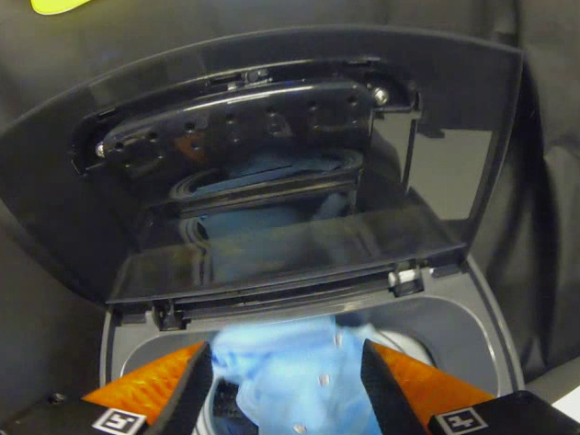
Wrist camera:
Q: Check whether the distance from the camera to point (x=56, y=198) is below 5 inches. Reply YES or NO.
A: NO
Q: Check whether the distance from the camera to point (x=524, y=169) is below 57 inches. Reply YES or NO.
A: YES
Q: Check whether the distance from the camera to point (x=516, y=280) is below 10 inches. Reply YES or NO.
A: NO
